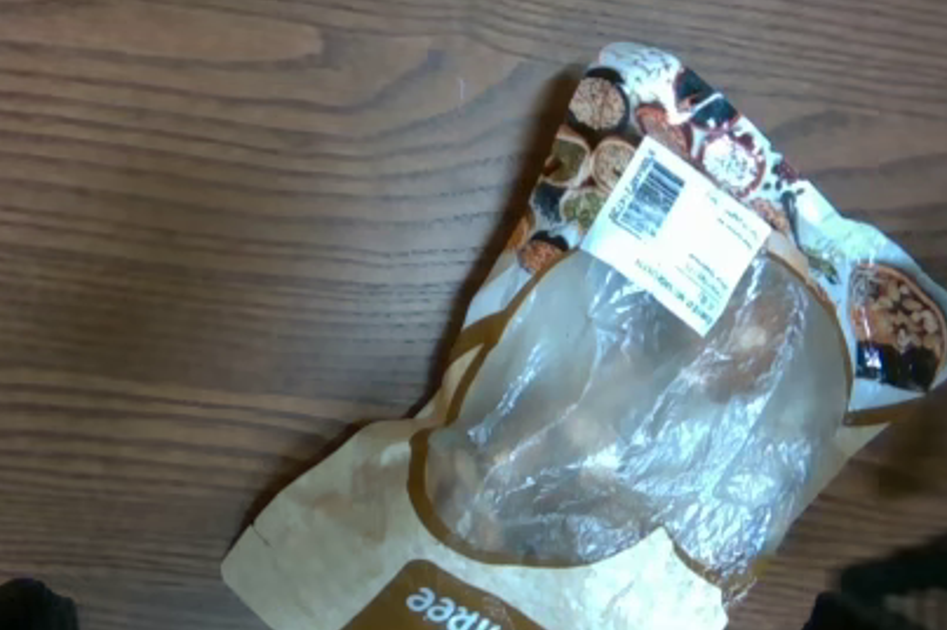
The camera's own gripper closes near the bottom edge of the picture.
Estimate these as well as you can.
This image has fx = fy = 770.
- how much further does the gripper need to advance to be level with the white sticker
(A) 11 inches
(B) 5 inches
- (B)
- Teleop check — nudging the hand 2.7 inches forward, would it still be short of the bag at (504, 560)?
(A) No
(B) Yes
- (B)
- What planar move lines the claw up with the white sticker, no forward motion?
(A) right 3 inches, up 0 inches
(B) left 3 inches, up 0 inches
- (A)
